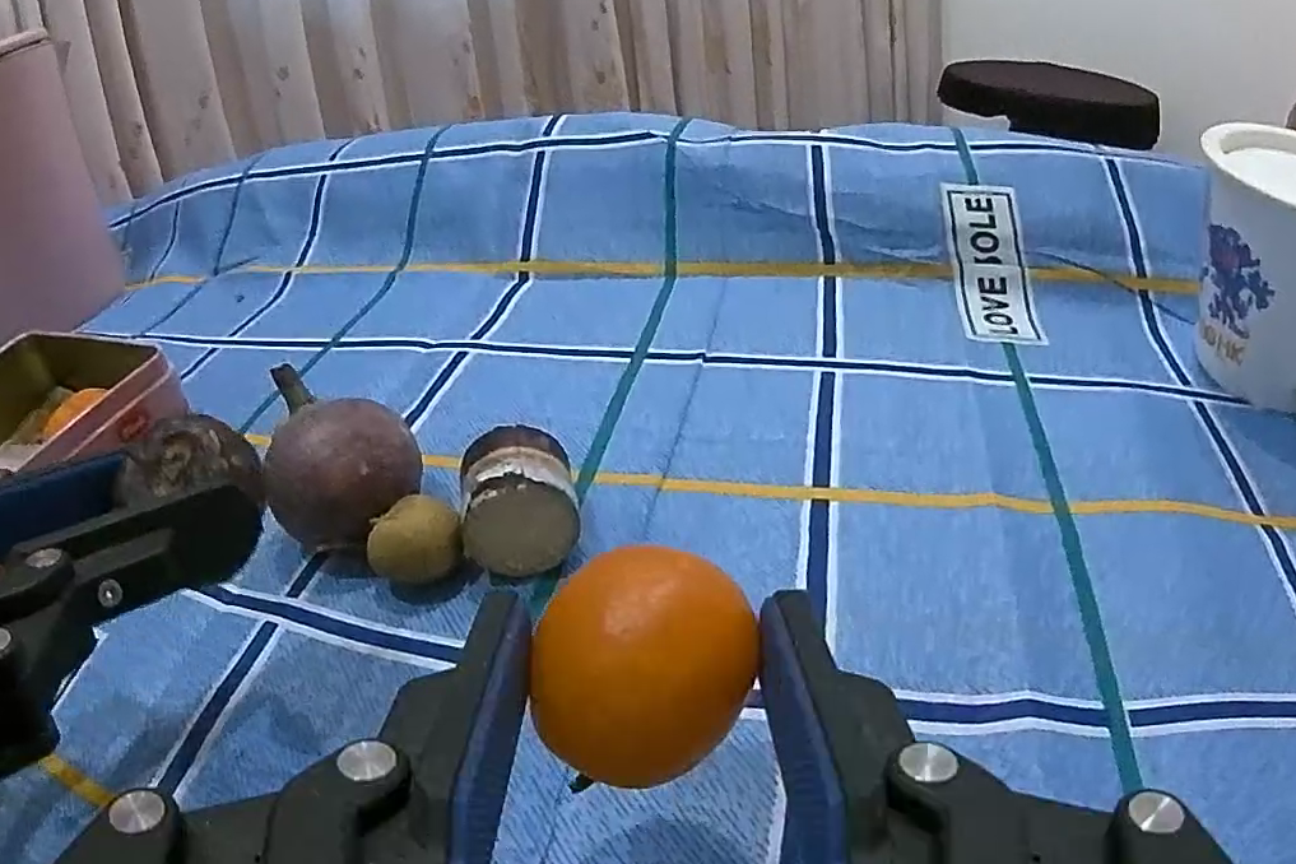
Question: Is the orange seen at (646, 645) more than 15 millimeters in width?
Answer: Yes

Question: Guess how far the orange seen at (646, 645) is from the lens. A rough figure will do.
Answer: 107 millimeters

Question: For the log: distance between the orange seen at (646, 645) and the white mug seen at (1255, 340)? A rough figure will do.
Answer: 280 millimeters

